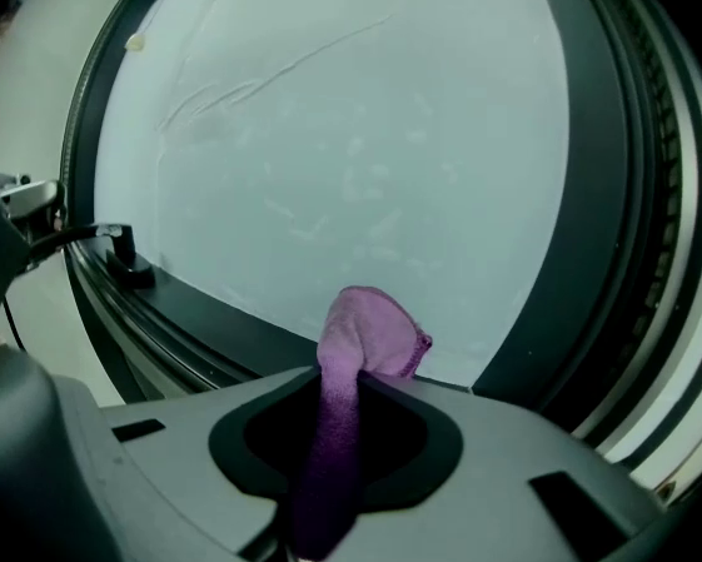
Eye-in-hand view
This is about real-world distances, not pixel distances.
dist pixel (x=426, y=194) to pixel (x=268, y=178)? ~4.3 inches
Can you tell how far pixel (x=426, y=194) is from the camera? Looks like 4.1 inches.
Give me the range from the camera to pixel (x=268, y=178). The depth is 4.8 inches.
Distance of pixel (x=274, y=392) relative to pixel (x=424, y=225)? Approximately 4.7 inches.
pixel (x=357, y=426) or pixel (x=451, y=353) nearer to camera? Pixel (x=357, y=426) is closer.
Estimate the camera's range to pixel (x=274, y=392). It's about 2.8 inches away.
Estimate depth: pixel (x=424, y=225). It's 4.4 inches away.
